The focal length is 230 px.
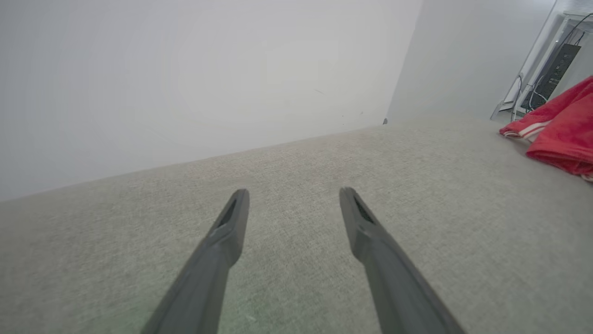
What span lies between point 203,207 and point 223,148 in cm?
24.7

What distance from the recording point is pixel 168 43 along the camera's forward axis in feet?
0.991

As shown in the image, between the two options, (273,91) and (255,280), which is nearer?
(255,280)

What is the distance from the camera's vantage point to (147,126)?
1.116 ft

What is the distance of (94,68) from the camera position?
27.3 centimetres

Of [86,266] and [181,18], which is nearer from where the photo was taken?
[86,266]

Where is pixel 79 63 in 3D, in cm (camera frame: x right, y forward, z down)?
(-25.8, 26.4, -11.8)

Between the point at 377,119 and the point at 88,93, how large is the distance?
23.90 inches

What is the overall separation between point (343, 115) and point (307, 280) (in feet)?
1.526

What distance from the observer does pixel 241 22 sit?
0.336 m

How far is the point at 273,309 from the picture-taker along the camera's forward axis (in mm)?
127

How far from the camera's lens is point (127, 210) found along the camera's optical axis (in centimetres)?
19.1

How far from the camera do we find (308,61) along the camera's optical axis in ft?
1.407

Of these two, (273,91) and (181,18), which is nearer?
(181,18)

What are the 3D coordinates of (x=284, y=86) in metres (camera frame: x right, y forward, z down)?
(-0.012, 0.429, -0.141)

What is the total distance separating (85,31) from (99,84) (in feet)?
0.206

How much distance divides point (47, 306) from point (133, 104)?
26.3 centimetres

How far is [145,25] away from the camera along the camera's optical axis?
27.9 centimetres

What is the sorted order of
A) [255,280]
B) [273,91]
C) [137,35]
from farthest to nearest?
[273,91], [137,35], [255,280]

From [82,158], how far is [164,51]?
0.196 meters

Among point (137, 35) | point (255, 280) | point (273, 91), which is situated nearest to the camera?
point (255, 280)

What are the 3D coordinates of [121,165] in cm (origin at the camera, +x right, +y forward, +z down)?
(-26.5, 34.7, 1.0)

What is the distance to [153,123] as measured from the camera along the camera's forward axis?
1.126 ft
